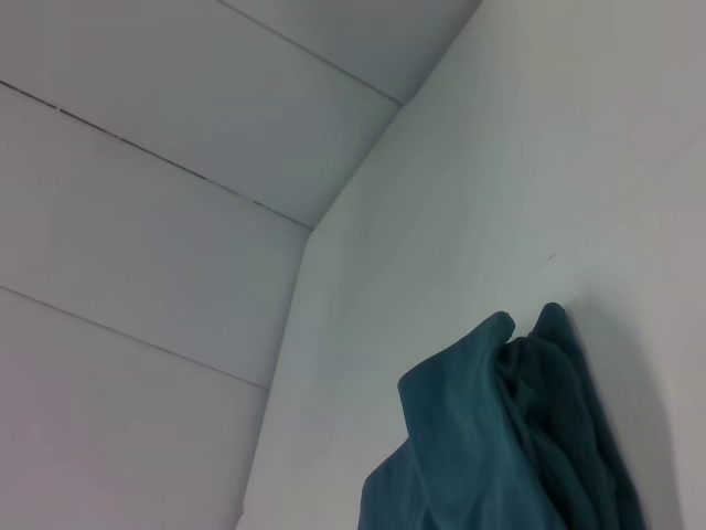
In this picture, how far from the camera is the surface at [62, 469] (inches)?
Estimated at 37.5 in.

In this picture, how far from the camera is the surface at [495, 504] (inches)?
Estimated at 14.7 in.

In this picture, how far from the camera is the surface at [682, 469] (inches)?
Estimated at 12.9 in.

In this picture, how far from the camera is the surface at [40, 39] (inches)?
Estimated at 44.9 in.

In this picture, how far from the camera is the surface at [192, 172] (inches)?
Estimated at 51.2 in.

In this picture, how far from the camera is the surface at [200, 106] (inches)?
Estimated at 46.9 in.

